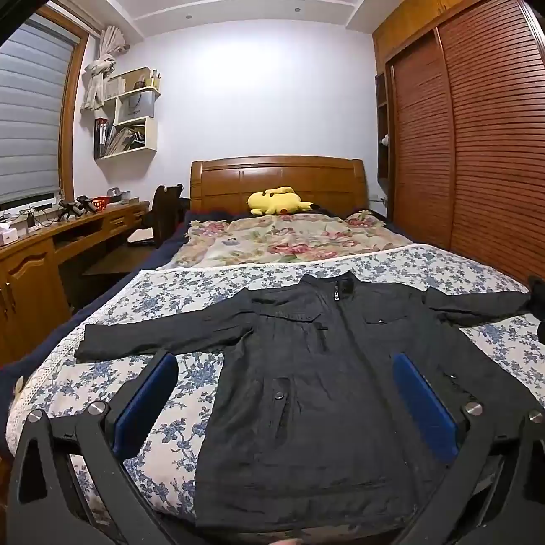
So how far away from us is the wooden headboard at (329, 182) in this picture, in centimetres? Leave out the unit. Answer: 194.0
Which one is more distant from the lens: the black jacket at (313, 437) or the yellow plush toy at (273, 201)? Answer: yellow plush toy
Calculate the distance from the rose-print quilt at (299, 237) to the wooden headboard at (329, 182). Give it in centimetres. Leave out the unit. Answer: 82.1
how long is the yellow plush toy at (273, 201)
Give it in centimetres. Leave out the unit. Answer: 36.5
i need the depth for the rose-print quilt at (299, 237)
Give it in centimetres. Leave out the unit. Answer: 139.8
